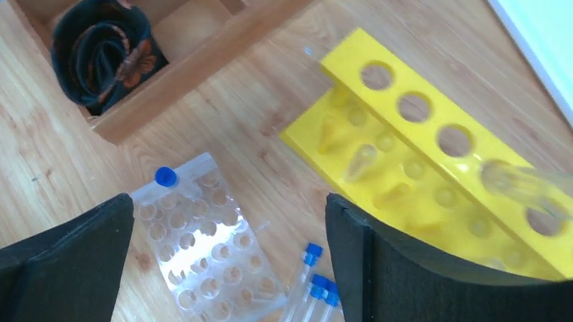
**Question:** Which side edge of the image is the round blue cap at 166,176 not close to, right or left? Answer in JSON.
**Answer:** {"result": "right"}

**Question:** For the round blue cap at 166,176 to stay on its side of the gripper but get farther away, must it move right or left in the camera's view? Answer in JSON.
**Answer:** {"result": "left"}

